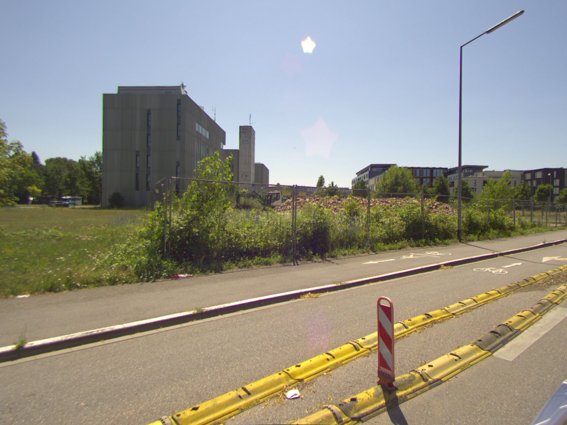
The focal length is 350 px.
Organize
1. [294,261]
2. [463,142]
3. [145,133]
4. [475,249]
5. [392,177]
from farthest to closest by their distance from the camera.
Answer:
[145,133] → [392,177] → [463,142] → [475,249] → [294,261]

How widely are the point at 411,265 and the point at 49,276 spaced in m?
7.73

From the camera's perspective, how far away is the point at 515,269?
29.5 ft

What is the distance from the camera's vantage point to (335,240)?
11203 mm

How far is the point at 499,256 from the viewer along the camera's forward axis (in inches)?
458

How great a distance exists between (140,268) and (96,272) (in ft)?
2.49

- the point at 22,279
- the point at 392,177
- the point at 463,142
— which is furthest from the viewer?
the point at 392,177

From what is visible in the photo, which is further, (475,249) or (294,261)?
(475,249)

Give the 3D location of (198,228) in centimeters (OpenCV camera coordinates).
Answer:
(-196, 36, 823)

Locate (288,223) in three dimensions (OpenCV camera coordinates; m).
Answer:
(0.14, 0.30, 9.73)

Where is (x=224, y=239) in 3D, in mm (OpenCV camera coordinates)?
(-1420, 637, 8566)

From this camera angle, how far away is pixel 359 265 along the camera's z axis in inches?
340

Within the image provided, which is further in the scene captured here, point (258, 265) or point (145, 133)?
point (145, 133)

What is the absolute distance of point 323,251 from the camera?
10436 millimetres

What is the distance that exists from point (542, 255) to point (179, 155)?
7063 cm

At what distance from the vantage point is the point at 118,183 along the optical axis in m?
75.0

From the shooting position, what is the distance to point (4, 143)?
397 inches

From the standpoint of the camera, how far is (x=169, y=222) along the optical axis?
8.48 m

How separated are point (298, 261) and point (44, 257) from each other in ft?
18.3

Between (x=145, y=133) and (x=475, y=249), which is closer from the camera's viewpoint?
(x=475, y=249)

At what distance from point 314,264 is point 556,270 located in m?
5.89

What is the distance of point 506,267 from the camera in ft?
30.2

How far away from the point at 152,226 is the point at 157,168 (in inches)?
2790
